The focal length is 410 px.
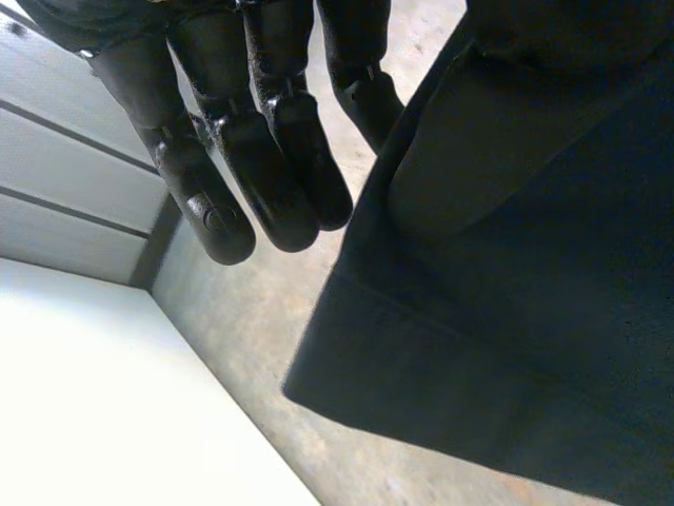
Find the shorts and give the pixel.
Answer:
(506, 265)

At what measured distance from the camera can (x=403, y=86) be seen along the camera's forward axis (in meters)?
0.841

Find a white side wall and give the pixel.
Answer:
(85,391)
